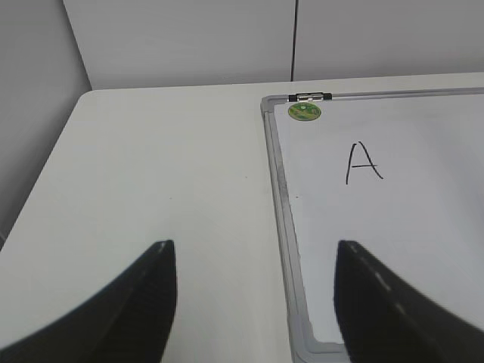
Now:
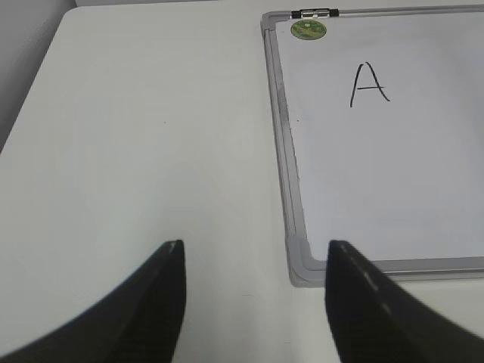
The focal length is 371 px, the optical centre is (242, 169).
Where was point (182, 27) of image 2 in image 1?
[188, 109]
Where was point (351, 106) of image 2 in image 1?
[346, 183]
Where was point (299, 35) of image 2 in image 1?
[295, 117]
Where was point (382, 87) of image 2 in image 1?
[375, 165]
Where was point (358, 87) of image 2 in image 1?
[352, 165]
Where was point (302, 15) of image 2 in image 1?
[298, 98]
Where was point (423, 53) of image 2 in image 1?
[412, 133]
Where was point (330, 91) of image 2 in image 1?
[326, 169]
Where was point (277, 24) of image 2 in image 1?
[275, 107]
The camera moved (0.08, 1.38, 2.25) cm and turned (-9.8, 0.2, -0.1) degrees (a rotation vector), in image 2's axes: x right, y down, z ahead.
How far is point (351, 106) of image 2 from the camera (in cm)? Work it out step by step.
Match in image 1: (346, 183)
Lens distortion: small
Corrected for the turn = (346, 183) rotated by (9.8, -0.2, 0.1) degrees = (345, 119)
Parallax in y = 119 - 106 = 13 px
Pixels from centre = 119 - 169 = -50 px
Depth = (focal length * move down - pixels from centre * move ahead) / parallax = (371 * 1.38 - (-50) * 2.25) / 13 = (511.98 - (-112.5)) / 13 = 624.48 / 13 = 48.0 cm
